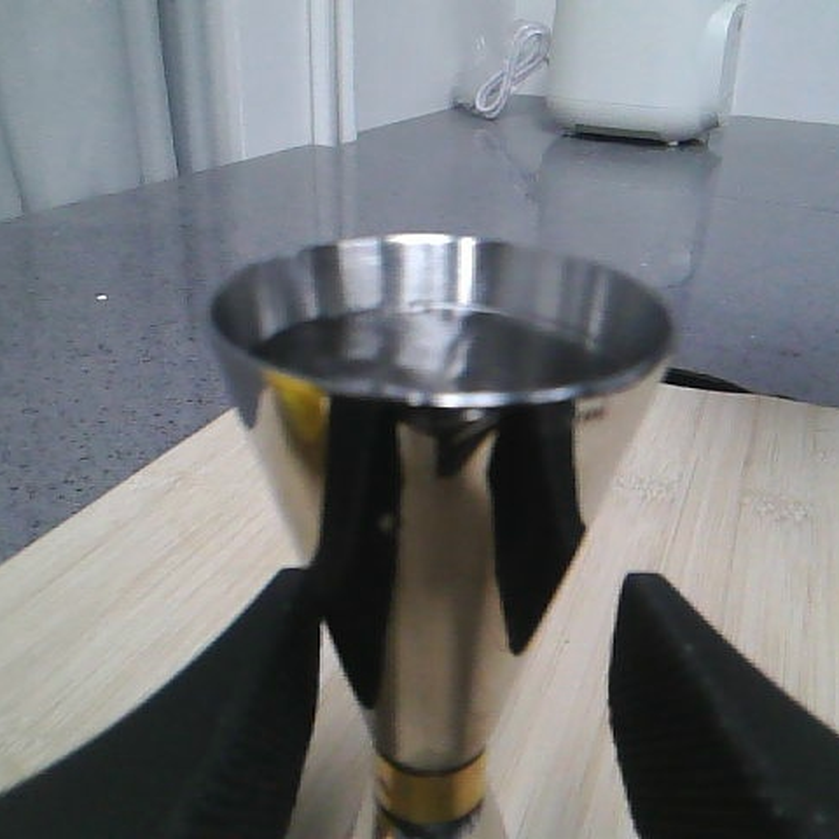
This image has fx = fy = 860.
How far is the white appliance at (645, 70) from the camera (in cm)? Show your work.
True size ≈ 20.8 cm
Edges: (549, 70), (734, 70)
Apparent size = 734 − 549 = 185 px
Depth = focal length × true size / apparent size = 860 × 20.8 / 185 = 96.7 cm
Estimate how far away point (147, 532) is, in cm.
24.3
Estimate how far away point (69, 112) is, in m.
0.625
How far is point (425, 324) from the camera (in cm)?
9.8
